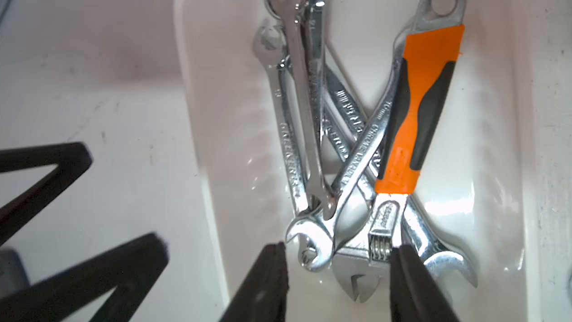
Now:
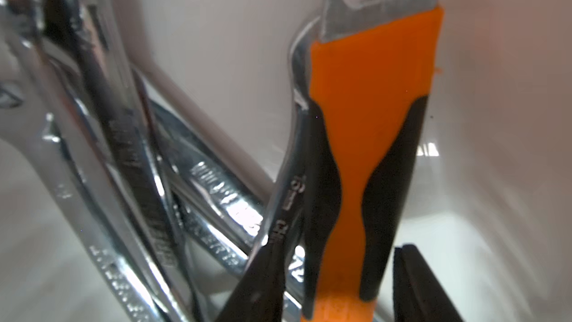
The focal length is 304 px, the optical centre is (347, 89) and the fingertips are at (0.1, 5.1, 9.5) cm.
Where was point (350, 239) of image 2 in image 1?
[410, 130]
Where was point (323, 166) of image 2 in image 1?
[404, 87]
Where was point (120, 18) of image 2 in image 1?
[324, 20]
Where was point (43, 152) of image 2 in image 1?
[275, 71]
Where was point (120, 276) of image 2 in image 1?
[290, 142]
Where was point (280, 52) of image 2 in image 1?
[389, 44]
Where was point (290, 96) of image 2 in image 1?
[390, 67]
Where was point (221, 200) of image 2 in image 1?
[347, 112]
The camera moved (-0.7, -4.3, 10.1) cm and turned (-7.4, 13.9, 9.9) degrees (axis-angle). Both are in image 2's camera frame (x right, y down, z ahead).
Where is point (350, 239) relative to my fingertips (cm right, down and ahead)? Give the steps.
Same point in image 1: (410, 130)
Lens distortion: small
With the camera's turn undone = (410, 130) rotated by (7.4, -13.9, -9.9) degrees = (338, 85)
Parallax in y = 85 - 239 = -154 px
Pixels from centre = 85 - 89 = -4 px
Depth = (focal length × move down - pixels from centre × move ahead) / parallax = (304 × (-4.3) - (-4) × 10.1) / (-154) = (-1307.2 - (-40.4)) / (-154) = -1266.8 / (-154) = 8.2 cm
Right of the camera ≈ 0.1 cm
Down from the camera ≈ 3.8 cm
Offset = (right, down, depth) - fingertips = (0.1, 3.8, 8.2) - (0.1, 5.1, 9.5) = (0.0, -1.3, -1.3) cm
If I closed now, would that point be between the fingertips? maybe
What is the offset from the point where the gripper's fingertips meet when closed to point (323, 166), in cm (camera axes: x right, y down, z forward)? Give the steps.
Same point in image 1: (404, 87)
Lens distortion: small
With the camera's turn undone = (404, 87) rotated by (7.4, -13.9, -9.9) degrees = (325, 44)
Parallax in y = 44 - 166 = -122 px
Pixels from centre = 44 - 89 = -45 px
Depth = (focal length × move down - pixels from centre × move ahead) / parallax = (304 × (-4.3) - (-45) × 10.1) / (-122) = (-1307.2 - (-454.5)) / (-122) = -852.7 / (-122) = 7.0 cm
Right of the camera = (x - centre x) × depth / focal length = (323 - 347) × 7.0 / 304 = -0.6 cm
Down from the camera = (y - centre y) × depth / focal length = (166 - 89) × 7.0 / 304 = 1.8 cm
Offset = (right, down, depth) - fingertips = (-0.6, 1.8, 7.0) - (0.1, 5.1, 9.5) = (-0.7, -3.3, -2.5) cm
If I closed now, would that point be between the fingertips? no
